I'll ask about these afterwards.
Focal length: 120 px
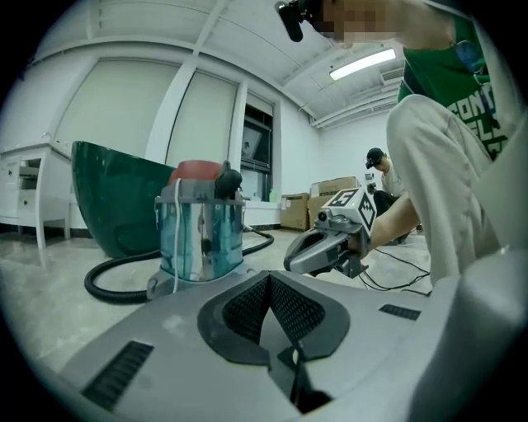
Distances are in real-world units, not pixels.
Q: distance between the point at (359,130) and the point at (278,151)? 2.01 m.
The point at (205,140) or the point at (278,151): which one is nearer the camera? The point at (205,140).
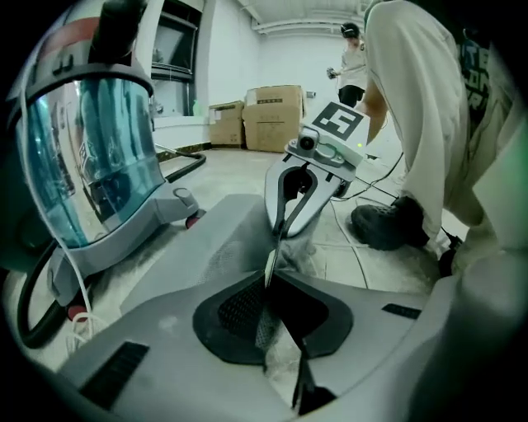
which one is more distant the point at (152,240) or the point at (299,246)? The point at (152,240).
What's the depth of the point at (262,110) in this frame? 1.01 m.
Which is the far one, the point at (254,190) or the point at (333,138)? The point at (254,190).
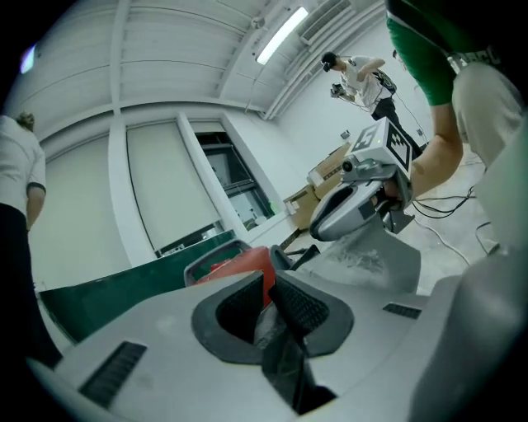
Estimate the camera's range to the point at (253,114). 2.44 m.
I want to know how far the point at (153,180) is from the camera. 1.09 m.
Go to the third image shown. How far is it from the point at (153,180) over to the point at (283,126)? 2.90 m.
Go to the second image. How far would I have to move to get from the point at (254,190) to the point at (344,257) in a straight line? 0.33 m.
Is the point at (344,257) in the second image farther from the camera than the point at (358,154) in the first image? No.
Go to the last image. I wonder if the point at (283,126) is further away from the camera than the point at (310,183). Yes.
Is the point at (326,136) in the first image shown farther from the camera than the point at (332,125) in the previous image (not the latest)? Yes.
